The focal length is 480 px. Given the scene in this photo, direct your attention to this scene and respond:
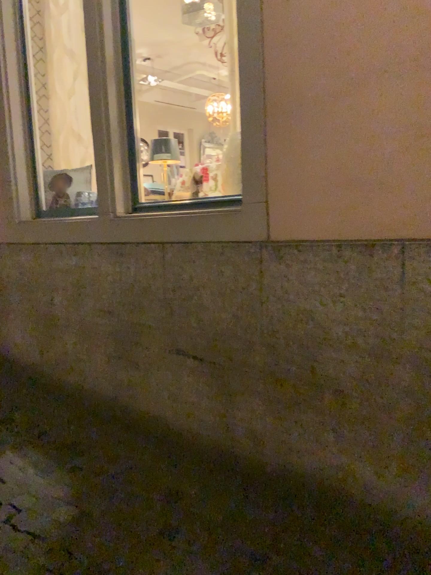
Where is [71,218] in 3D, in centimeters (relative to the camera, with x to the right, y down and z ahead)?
(-94, -42, 315)

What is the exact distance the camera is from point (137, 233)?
2.64 meters

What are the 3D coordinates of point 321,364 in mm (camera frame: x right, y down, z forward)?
(447, 347, 2006)

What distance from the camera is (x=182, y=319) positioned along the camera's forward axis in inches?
98.0

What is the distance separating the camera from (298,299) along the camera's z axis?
6.72 feet

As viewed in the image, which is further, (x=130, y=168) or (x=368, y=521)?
(x=130, y=168)

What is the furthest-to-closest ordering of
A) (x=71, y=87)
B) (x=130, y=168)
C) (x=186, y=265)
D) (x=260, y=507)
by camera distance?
1. (x=71, y=87)
2. (x=130, y=168)
3. (x=186, y=265)
4. (x=260, y=507)

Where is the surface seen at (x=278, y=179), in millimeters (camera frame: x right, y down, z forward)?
(276, -439, 2066)

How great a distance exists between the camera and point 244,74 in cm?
209

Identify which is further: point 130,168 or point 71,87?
point 71,87

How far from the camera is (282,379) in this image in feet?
7.00

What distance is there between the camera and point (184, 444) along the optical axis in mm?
2553

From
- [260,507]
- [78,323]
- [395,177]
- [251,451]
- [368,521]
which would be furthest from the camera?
[78,323]

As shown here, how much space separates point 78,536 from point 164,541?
1.16ft

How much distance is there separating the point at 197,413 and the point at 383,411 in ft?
3.29

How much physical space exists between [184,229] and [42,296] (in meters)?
1.41

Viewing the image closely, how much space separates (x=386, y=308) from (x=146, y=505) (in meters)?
1.34

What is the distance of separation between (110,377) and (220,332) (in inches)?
37.2

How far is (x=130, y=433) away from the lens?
2.71 m

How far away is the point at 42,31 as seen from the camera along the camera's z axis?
11.7 ft

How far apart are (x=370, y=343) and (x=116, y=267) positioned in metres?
1.53

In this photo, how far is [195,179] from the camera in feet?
8.66

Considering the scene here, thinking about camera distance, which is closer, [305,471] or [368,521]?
[368,521]
